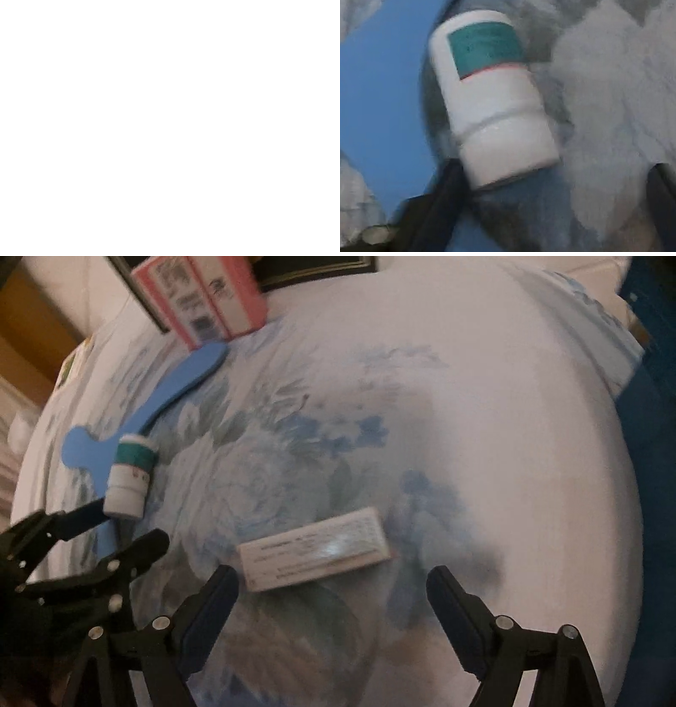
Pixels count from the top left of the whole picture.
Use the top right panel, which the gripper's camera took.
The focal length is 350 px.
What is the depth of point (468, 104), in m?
0.12
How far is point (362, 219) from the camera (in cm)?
12.1
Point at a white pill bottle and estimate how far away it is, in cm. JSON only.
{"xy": [492, 91], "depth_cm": 11.6}
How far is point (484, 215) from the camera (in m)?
0.12
